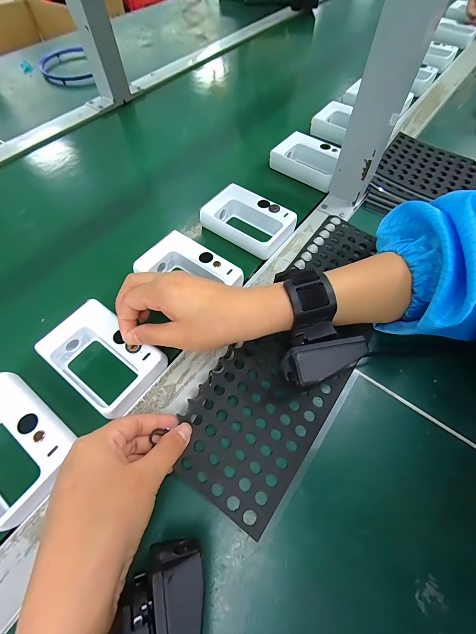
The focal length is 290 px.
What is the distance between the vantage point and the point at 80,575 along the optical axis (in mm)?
124

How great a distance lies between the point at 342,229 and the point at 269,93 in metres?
0.661

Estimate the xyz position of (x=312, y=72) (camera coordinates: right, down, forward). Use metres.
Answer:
(0.189, -0.618, 0.725)

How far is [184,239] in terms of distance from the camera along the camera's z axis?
30.5 centimetres

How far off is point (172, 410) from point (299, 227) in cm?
24.9

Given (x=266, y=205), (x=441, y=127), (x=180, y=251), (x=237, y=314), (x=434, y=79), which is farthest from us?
(x=434, y=79)

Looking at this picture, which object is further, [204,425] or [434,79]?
[434,79]

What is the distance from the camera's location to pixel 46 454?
202 millimetres

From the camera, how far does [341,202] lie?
1.175ft

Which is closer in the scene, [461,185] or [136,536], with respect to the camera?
[136,536]

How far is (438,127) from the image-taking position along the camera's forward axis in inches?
17.43

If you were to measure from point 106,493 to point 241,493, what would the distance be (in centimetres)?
9.8

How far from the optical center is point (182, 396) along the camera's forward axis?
242 mm

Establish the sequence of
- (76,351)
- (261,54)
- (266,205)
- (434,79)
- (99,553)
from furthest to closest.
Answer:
(261,54), (434,79), (266,205), (76,351), (99,553)

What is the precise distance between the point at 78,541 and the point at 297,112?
98.3 centimetres

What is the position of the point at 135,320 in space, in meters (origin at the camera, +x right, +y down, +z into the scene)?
(-0.084, 0.003, 0.235)

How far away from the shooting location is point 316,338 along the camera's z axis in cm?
22.1

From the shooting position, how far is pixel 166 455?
0.629 ft

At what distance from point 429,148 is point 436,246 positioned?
0.854ft

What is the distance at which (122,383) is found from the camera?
0.812ft

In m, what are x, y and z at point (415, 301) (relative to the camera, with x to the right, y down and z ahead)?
(0.143, -0.013, 0.231)

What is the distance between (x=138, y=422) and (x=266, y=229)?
24.8 cm

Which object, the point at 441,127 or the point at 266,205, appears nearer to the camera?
the point at 266,205
